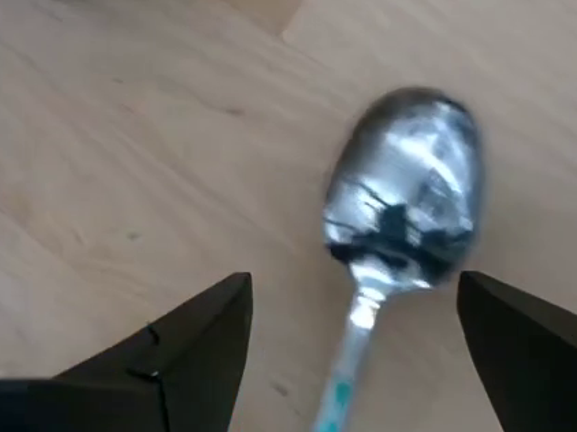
TCP delta to the teal handle at (338, 397): 0 cm left, 4 cm down, 0 cm forward
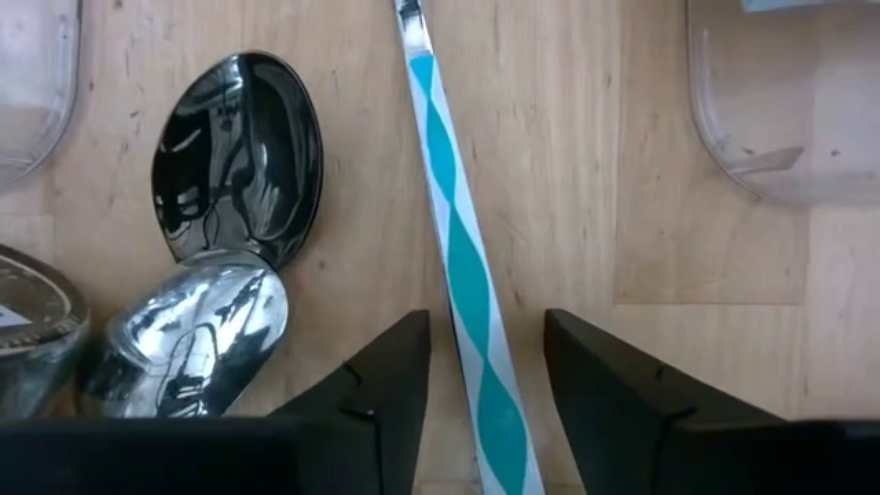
TCP delta to the teal-and-white striped handle at (461, 261): 1 cm left, 2 cm up, 1 cm back
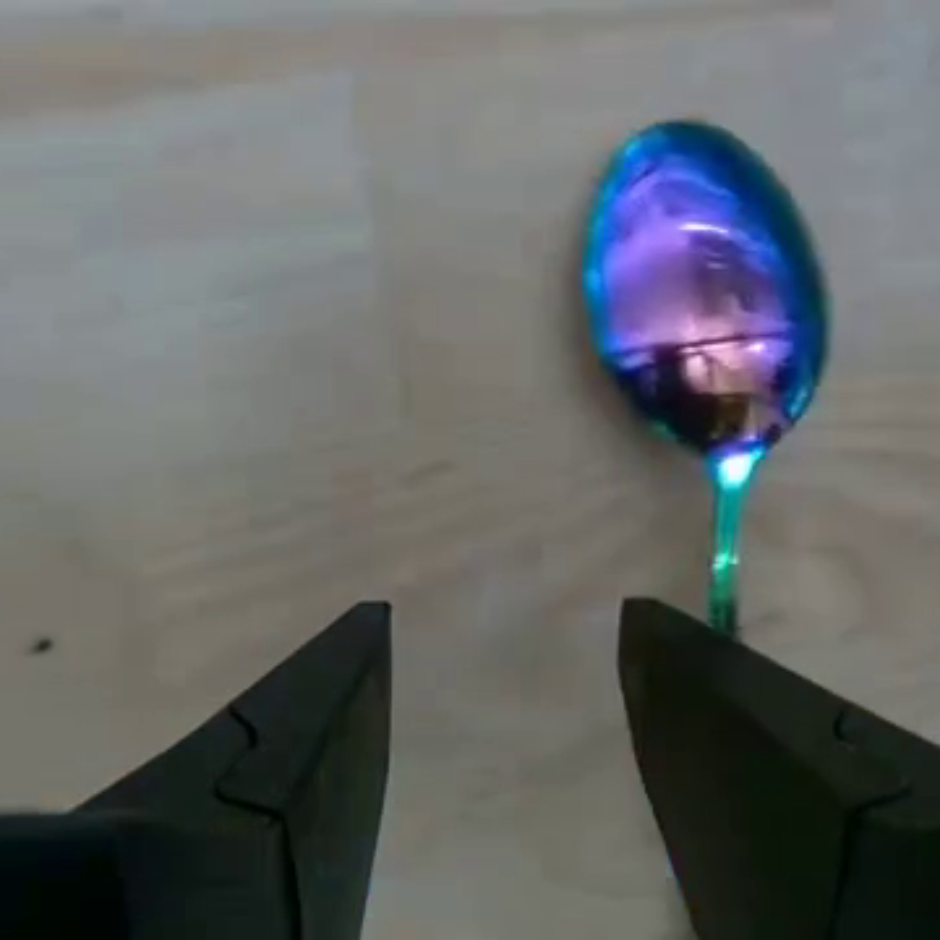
TCP delta to the iridescent blue-purple spoon at (706, 288): 2 cm right, 4 cm up, 1 cm forward
